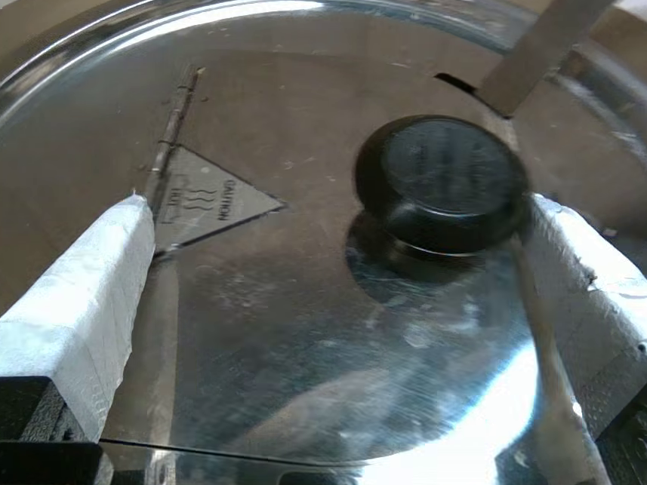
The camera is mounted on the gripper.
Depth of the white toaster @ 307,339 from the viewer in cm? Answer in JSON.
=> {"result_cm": null}
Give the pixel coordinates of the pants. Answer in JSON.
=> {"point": null}
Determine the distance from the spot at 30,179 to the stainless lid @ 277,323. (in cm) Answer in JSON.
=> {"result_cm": 8.7}
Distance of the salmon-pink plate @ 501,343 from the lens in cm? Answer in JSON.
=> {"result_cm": null}
